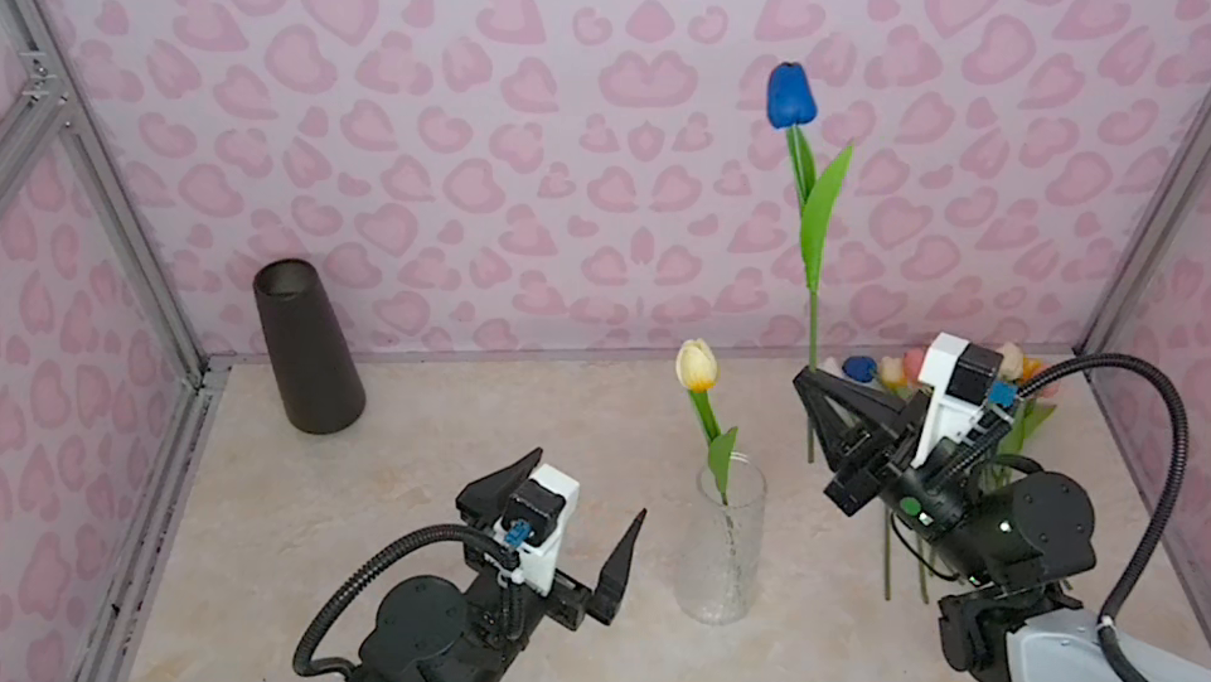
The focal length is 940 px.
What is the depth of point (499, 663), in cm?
64.7
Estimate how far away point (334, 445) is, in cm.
114.2
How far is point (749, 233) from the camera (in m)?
1.131
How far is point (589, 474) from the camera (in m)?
1.110
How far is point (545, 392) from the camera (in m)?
1.190
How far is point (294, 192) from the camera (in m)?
1.069
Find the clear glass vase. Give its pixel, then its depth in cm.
(721, 554), 89.7 cm
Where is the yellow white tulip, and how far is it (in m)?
(697, 366), 0.798 m
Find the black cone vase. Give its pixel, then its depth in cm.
(321, 391), 111.6 cm
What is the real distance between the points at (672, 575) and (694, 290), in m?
0.375
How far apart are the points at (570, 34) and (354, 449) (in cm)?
53.2
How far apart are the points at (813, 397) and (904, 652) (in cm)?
37.9
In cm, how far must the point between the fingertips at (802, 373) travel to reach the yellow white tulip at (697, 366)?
10.0
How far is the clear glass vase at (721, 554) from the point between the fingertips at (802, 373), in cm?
23.4
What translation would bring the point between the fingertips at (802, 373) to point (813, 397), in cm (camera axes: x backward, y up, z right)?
0.2, -1.9, 0.8
